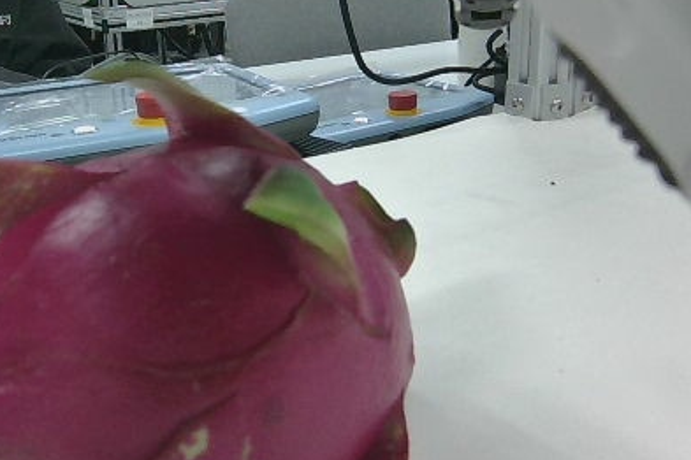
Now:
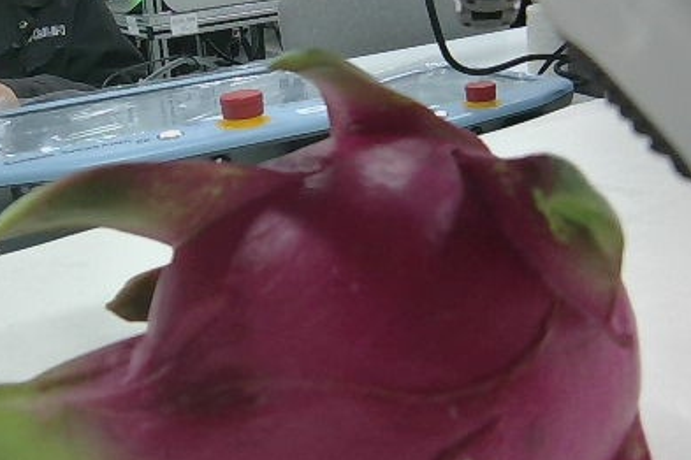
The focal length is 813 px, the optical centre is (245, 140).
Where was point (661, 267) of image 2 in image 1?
[508, 273]
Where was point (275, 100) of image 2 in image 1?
hidden
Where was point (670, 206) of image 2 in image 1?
[534, 216]
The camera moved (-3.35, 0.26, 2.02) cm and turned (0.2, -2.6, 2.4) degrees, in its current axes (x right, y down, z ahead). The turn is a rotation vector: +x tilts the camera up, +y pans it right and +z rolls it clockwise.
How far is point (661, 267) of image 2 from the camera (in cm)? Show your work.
Match in image 1: (508, 273)
Lens distortion: small
With the camera's turn undone = (508, 273) rotated by (-0.2, 2.6, -2.4) degrees = (555, 266)
Disparity in x = 555 - 661 = -106 px
Pixels from centre = 555 - 245 = 310 px
Depth = (focal length * move right - pixels from centre * move ahead) / disparity = (813 * (-3.35) - 310 * 2.02) / (-106) = (-2723.55 - 626.2) / (-106) = -3349.75 / (-106) = 31.6 cm
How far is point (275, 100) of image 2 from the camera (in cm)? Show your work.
Match in image 1: hidden, so can't triangulate
Depth by eye ≈ 58.3 cm
